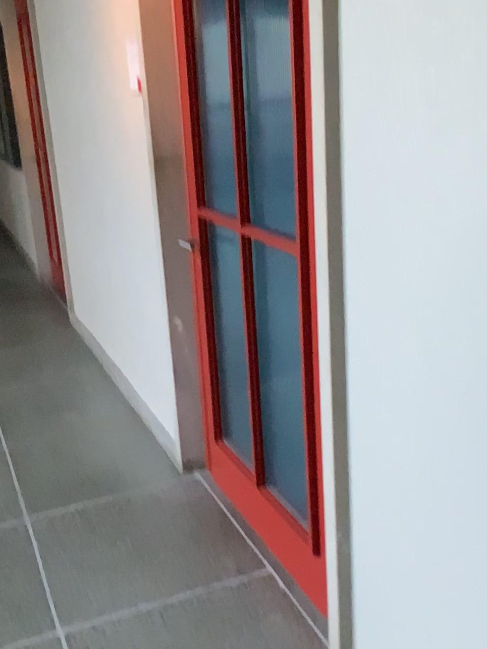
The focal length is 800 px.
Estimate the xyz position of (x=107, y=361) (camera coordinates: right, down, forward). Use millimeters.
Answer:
(-735, 198, 4307)

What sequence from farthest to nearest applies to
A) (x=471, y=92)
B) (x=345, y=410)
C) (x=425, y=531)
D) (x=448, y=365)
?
(x=345, y=410), (x=425, y=531), (x=448, y=365), (x=471, y=92)

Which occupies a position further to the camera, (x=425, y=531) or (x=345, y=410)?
(x=345, y=410)

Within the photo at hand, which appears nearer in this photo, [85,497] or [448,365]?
[448,365]

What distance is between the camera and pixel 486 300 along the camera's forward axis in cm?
134

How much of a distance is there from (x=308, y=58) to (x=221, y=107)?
1.03 metres

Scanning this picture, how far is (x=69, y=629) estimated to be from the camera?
7.69ft

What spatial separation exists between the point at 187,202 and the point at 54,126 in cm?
233

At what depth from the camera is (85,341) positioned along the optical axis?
4730mm

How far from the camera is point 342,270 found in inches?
69.2

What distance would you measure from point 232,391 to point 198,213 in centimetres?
63

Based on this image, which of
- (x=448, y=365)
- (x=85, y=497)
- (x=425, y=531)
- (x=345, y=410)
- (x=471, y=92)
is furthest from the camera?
(x=85, y=497)

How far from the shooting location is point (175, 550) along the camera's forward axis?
269cm

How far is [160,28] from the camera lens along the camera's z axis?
8.78ft

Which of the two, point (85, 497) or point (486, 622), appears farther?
point (85, 497)

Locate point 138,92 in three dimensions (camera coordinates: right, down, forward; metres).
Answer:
(-0.38, -0.84, 2.85)

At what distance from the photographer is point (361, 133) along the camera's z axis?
1599mm

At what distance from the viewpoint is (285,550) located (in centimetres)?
228

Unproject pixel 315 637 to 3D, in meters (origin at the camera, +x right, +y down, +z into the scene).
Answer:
(0.20, 0.85, 2.22)

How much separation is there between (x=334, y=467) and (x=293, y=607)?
0.63 m

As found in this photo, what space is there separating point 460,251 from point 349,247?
0.37 meters

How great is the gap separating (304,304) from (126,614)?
116cm

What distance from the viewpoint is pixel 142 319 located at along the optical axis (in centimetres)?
338
